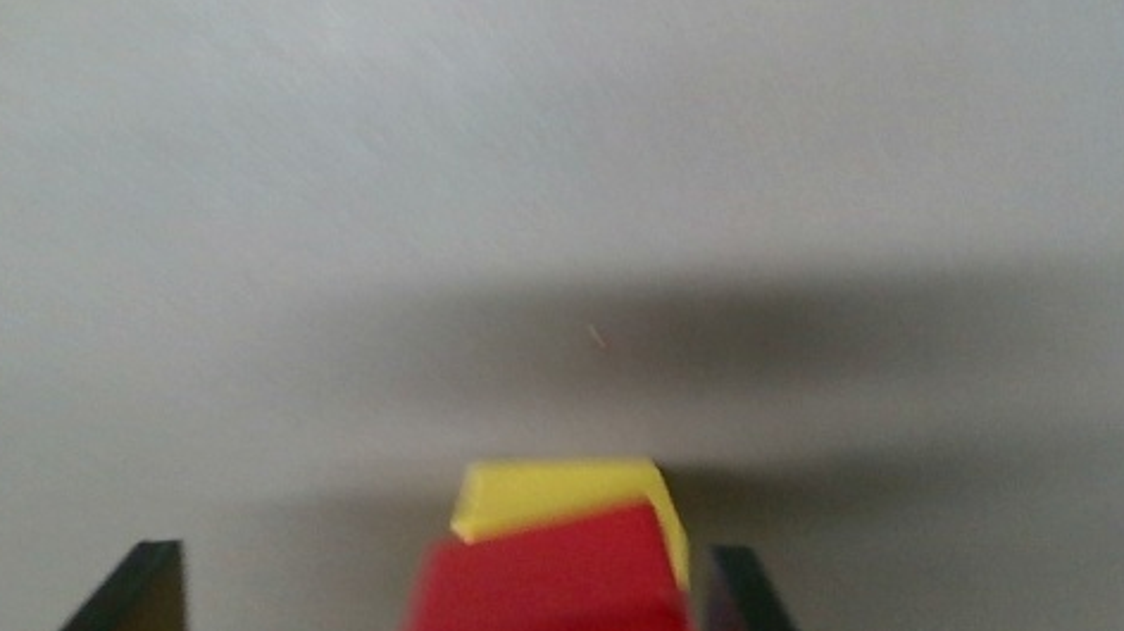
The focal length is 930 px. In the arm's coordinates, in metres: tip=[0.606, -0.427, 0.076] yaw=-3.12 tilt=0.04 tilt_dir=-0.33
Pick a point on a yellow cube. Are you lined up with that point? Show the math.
Yellow cube: at (506, 494)
Spot straight below the gripper: (478, 437)
Gap right in the picture ≈ 0.008 m
Gap up in the picture ≈ -0.012 m
Picture right, in the arm's axes = (cos(yaw), sin(yaw)) = (cos(-3.12), sin(-3.12)) = (-1.000, -0.022)
Picture up, in the arm's axes = (-sin(yaw), cos(yaw)) = (0.022, -1.000)
Move = gap right × picture right + gap up × picture up = 0.008 × (-1.000, -0.022) + (-0.012) × (0.022, -1.000) = (-0.008, 0.012) m
New position = tip + move = (0.606, -0.427) + (-0.008, 0.012) = (0.598, -0.415) m
Length of the move = √((-0.008)² + 0.012²) = 0.014 m
Lined up (within 0.02 m)? 0.014 < 0.02, so yes
